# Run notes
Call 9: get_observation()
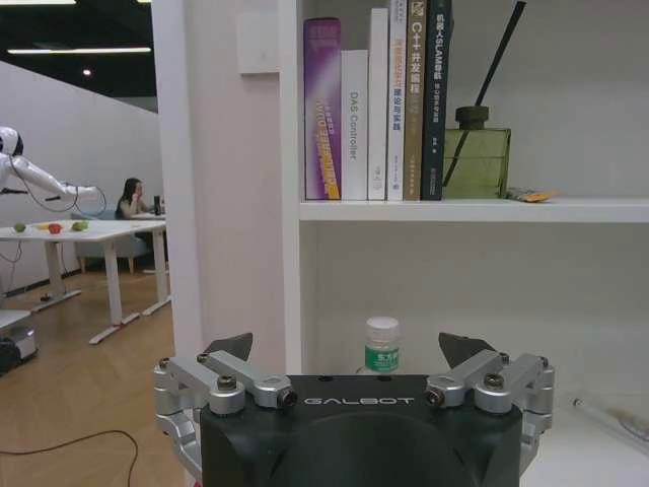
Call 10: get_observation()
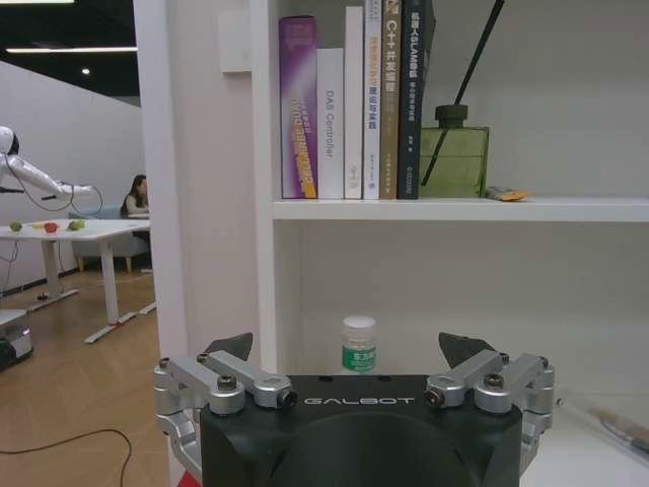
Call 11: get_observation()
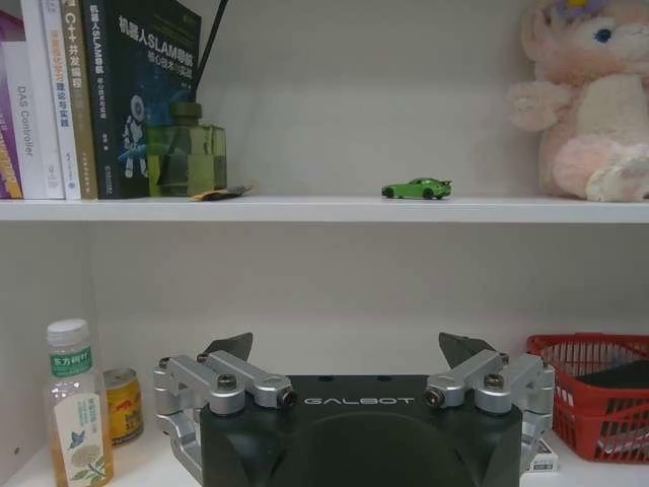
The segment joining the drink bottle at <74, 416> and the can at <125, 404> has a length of 10.8 centimeters.
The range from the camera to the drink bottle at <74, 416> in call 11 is 44.8 centimeters.
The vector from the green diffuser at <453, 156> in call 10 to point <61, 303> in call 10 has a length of 391.2 centimeters.
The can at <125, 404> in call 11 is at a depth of 55.2 centimeters.
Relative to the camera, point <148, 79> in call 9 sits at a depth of 547.9 centimeters.
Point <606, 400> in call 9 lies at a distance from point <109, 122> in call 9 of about 542.0 centimeters.
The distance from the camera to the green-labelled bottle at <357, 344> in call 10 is 46.3 centimeters.
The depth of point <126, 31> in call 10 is 529.2 centimeters.
